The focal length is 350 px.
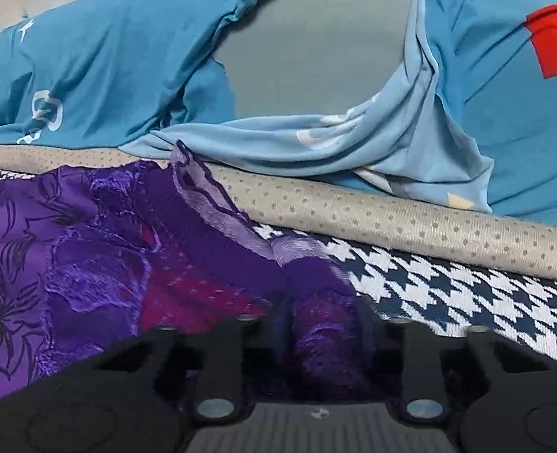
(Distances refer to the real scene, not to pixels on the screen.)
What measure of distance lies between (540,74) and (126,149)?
0.31 metres

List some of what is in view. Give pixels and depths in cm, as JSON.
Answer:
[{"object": "houndstooth cover", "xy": [556, 318], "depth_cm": 14.6}, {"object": "grey headboard", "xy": [322, 36], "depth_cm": 20.7}, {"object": "purple garment", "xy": [78, 270], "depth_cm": 16.9}]

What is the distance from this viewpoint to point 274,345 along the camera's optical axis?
90 mm

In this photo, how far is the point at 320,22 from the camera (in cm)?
20.4

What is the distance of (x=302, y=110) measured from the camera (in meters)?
0.23

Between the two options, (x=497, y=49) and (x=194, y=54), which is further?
(x=194, y=54)

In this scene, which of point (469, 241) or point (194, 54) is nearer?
point (469, 241)

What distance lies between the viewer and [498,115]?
18.0 cm

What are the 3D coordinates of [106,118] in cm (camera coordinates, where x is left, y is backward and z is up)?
(16.0, -29.1, 9.7)

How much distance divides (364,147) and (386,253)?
0.06 meters

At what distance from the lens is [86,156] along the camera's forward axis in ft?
0.96

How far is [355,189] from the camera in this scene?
0.22m

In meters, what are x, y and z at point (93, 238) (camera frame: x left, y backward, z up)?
(0.106, -0.185, -0.007)

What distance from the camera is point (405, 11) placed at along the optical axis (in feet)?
0.60

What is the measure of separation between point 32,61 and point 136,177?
0.900ft

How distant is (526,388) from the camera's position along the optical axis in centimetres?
5.2

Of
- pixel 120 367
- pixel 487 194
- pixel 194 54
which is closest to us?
pixel 120 367

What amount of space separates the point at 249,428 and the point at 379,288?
140mm
